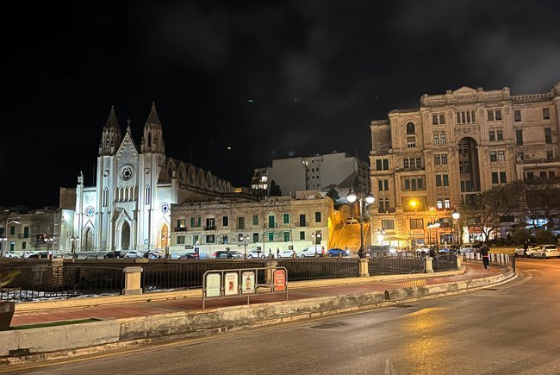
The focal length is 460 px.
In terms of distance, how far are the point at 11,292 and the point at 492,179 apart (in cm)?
7105

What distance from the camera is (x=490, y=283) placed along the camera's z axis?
2294 cm

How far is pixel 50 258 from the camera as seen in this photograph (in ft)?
181

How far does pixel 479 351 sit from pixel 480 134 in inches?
3040

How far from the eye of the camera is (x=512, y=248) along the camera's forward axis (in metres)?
54.9

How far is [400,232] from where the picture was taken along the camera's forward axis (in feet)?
243

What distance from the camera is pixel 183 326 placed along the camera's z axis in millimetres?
10695

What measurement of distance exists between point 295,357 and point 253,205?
65.0 metres

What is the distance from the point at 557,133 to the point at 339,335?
271ft

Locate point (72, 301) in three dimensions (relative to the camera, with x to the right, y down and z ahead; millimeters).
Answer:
(-6295, 3455, 13875)

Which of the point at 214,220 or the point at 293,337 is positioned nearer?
the point at 293,337

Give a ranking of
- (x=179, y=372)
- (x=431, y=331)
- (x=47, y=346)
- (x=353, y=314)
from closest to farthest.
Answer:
(x=179, y=372) → (x=47, y=346) → (x=431, y=331) → (x=353, y=314)

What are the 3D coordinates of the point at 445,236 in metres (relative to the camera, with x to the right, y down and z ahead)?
(26.83, 7.94, 73.88)

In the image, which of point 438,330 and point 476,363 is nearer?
point 476,363

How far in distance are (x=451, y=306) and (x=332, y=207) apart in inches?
2346

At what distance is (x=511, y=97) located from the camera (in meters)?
79.1

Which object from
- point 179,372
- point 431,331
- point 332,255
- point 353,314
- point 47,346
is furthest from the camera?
point 332,255

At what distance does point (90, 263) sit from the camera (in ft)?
183

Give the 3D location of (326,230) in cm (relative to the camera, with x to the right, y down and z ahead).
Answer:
(693, 647, 6862)

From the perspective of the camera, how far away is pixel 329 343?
9250mm

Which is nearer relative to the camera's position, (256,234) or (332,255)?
(332,255)

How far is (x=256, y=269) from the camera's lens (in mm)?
12617

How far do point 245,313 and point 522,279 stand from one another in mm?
19222
